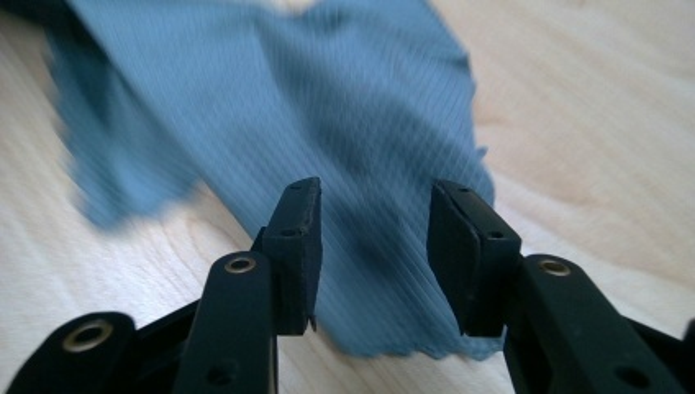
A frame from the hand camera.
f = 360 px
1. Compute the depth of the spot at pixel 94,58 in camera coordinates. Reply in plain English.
I'd estimate 14.3 centimeters.
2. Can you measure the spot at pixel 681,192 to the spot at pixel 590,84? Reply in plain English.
I'd say 6.2 centimeters.
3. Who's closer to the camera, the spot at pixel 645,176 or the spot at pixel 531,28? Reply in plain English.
The nearer one is the spot at pixel 645,176.
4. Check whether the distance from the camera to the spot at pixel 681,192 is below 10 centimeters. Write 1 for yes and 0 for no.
0
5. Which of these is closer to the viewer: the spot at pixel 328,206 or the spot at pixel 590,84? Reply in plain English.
The closer one is the spot at pixel 328,206.
